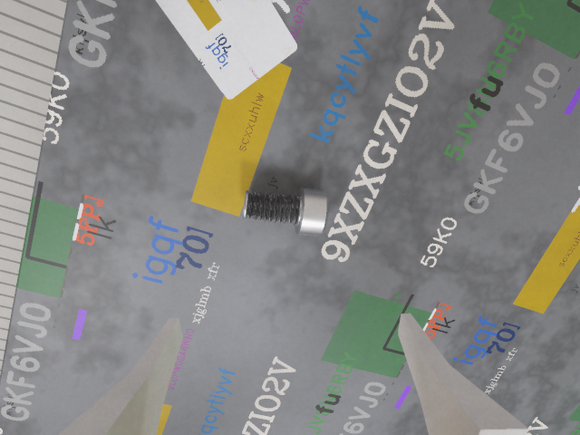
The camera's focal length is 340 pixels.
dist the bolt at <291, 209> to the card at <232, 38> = 10.8 centimetres.
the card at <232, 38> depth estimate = 20.3 centimetres.
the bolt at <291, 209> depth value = 21.7 centimetres.
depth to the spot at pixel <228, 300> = 25.9 centimetres.
